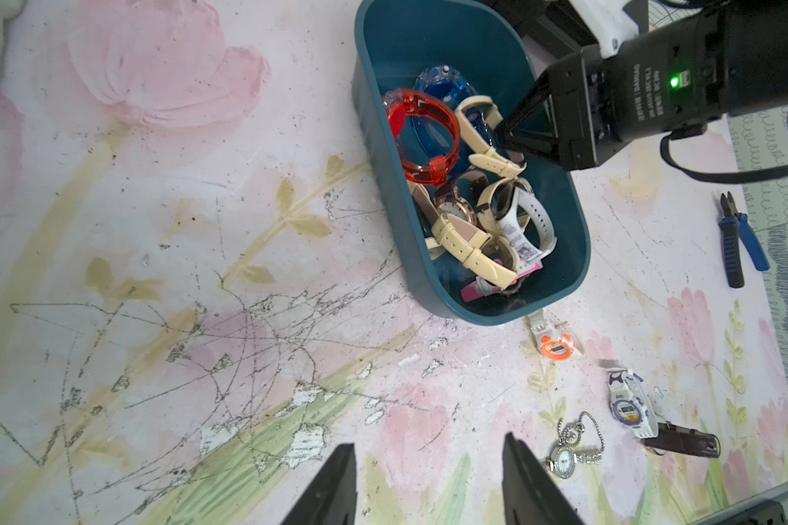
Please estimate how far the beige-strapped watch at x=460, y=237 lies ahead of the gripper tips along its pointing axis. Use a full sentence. In the pointing direction, the distance still to close between the jaws and the beige-strapped watch at x=460, y=237 is 6.4 in.
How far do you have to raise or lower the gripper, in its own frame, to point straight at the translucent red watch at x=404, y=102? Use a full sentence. In the tool frame, the vertical correction needed to align with the translucent red watch at x=404, y=102 is 3.5 in up.
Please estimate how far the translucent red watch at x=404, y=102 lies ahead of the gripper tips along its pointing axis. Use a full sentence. In the pointing direction, the distance still to close between the jaws and the translucent red watch at x=404, y=102 is 8.9 in.
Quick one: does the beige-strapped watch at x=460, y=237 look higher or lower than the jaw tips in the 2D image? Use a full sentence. In the 2D image, the beige-strapped watch at x=460, y=237 appears higher than the jaw tips.
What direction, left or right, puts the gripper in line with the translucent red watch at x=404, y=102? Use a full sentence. For alignment with the translucent red watch at x=404, y=102, the direction of travel is left.
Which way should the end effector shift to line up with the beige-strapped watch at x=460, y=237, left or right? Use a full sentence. The beige-strapped watch at x=460, y=237 is positioned to the gripper's right.
